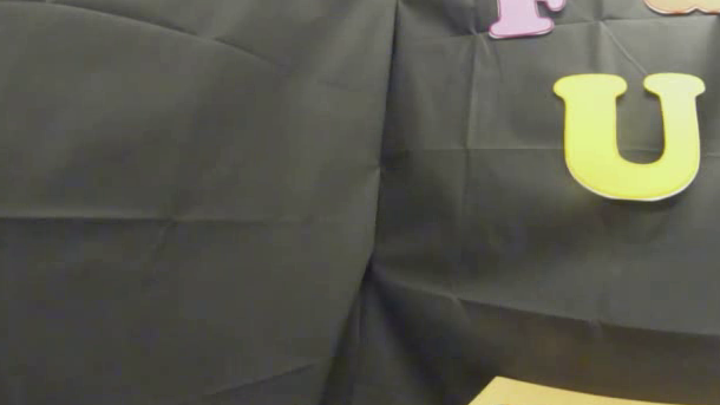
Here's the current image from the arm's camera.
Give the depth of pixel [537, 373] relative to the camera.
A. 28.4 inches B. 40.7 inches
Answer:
A
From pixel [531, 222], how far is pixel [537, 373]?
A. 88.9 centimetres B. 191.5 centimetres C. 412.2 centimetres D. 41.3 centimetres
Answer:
D
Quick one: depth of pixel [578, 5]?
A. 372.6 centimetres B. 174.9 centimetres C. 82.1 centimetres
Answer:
C
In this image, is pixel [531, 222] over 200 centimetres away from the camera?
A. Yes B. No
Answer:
B
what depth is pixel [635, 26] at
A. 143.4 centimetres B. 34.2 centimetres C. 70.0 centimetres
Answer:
C
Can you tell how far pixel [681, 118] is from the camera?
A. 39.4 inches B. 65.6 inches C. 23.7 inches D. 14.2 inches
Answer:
C
